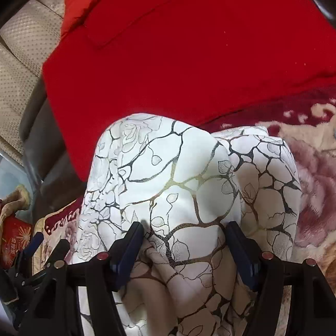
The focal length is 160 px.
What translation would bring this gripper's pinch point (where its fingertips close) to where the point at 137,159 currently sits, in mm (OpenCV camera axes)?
(-38, -55, 9)

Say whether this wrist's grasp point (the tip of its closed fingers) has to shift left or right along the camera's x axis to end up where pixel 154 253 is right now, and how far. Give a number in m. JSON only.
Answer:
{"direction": "left", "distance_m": 0.022}

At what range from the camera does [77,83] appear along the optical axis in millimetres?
353

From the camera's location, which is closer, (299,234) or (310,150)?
(299,234)

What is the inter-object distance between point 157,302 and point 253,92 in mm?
314

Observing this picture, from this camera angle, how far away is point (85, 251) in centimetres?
12.5

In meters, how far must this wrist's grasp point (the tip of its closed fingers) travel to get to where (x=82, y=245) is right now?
0.107

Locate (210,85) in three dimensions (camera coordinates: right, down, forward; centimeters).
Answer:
(7.5, -15.8, 26.7)

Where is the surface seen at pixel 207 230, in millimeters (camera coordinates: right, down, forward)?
(24, 39, 93)

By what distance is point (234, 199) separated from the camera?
0.102 metres

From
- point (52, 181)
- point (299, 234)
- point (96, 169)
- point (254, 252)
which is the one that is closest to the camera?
point (254, 252)

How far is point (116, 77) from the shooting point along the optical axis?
0.327 m

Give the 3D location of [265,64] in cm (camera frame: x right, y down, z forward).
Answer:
(17.2, -19.9, 20.9)

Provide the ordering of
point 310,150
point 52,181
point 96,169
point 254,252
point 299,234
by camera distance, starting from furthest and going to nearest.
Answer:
point 52,181
point 96,169
point 310,150
point 299,234
point 254,252

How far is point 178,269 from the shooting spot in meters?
0.084

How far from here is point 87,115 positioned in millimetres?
372

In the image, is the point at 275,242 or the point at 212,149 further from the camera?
the point at 212,149

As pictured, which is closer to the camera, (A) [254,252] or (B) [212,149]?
(A) [254,252]

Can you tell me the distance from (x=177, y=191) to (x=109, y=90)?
13.69 inches

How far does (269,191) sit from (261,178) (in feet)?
0.038

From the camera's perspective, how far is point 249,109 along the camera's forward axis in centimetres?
23.4

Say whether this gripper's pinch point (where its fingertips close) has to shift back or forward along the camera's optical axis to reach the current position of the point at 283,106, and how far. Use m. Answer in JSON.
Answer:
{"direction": "forward", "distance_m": 0.065}

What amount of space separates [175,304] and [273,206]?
9.2cm

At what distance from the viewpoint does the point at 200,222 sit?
9.6 cm

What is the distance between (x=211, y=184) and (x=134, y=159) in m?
0.068

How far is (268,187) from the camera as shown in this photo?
99mm

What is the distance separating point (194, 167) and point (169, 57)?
285 mm
